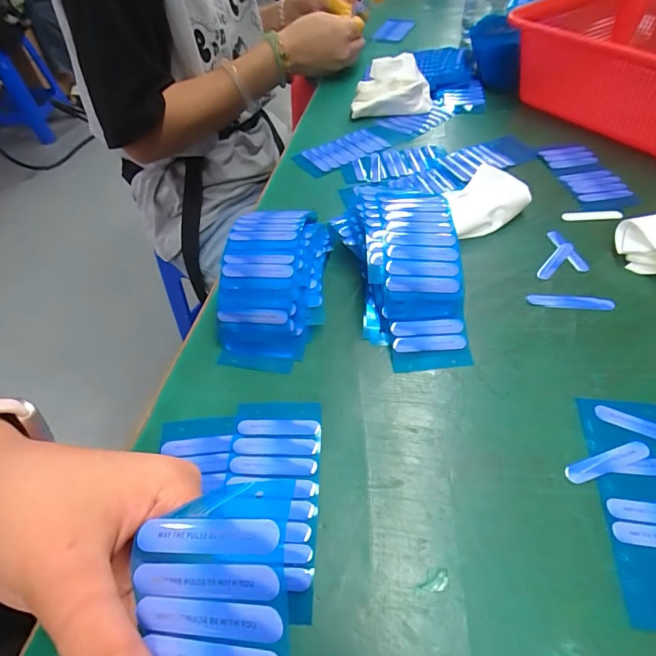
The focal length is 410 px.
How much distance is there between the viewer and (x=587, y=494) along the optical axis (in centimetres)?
22.9

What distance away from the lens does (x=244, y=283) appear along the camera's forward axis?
300 mm

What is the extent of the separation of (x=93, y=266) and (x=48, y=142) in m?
0.67

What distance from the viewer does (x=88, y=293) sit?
1967 millimetres

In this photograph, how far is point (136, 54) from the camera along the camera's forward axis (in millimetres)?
467

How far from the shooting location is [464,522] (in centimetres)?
22.5

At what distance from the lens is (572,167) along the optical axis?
1.391ft

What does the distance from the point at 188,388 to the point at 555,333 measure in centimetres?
26.4

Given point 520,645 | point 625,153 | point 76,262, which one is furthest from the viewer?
point 76,262

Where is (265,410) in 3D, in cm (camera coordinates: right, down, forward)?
(-4.1, 5.4, 27.4)

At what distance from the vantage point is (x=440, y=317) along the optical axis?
0.30m

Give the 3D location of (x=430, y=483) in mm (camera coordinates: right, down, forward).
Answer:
(59, 90, 238)

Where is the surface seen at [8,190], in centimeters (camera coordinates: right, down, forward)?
(-133.9, -57.4, 173.4)

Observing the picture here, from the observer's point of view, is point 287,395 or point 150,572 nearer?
point 150,572

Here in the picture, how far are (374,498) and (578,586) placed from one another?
10.7cm

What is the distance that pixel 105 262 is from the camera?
189.2 centimetres

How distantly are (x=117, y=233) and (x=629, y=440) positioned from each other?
1.96m

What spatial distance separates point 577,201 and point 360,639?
0.40 m

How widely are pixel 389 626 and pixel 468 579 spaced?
46 millimetres

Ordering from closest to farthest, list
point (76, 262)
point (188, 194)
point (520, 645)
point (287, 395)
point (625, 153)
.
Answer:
point (520, 645) → point (287, 395) → point (625, 153) → point (188, 194) → point (76, 262)

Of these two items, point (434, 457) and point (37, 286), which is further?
point (37, 286)

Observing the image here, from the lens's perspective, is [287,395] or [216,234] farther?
[216,234]

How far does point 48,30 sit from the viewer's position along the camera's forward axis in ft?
6.56
